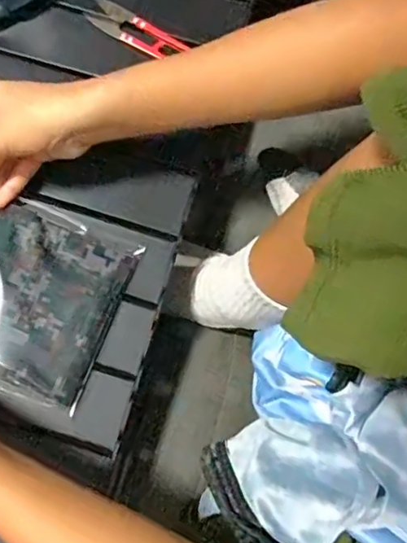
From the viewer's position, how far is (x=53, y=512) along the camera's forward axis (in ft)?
0.92

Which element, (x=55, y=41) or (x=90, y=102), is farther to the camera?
(x=55, y=41)

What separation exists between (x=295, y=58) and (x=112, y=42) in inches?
7.80

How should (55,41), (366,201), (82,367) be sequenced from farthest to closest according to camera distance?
(55,41)
(82,367)
(366,201)

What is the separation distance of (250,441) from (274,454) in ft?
0.07

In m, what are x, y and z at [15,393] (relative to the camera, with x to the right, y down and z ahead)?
(-0.141, 0.091, 0.393)

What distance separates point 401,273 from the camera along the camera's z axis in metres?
0.27

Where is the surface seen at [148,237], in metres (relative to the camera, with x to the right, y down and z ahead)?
(-0.046, -0.028, 0.443)

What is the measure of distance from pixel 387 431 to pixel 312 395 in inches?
2.65

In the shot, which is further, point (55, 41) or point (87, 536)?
point (55, 41)

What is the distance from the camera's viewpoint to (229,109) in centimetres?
36.5

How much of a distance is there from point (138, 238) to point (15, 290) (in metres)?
0.11

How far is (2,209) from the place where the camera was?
1.357ft

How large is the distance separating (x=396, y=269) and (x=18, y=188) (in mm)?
283

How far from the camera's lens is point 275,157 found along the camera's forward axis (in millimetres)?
500

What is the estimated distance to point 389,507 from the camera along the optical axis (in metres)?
0.39

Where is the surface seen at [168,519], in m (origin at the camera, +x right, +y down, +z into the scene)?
(-0.030, 0.197, 0.437)

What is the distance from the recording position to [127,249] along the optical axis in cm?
43.1

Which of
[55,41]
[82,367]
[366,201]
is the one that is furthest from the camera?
[55,41]

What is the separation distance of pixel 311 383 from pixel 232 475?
0.10 meters

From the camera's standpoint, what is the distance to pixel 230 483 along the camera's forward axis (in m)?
0.41

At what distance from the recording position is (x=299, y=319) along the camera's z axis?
13.71 inches

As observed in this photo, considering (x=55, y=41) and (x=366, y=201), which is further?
(x=55, y=41)
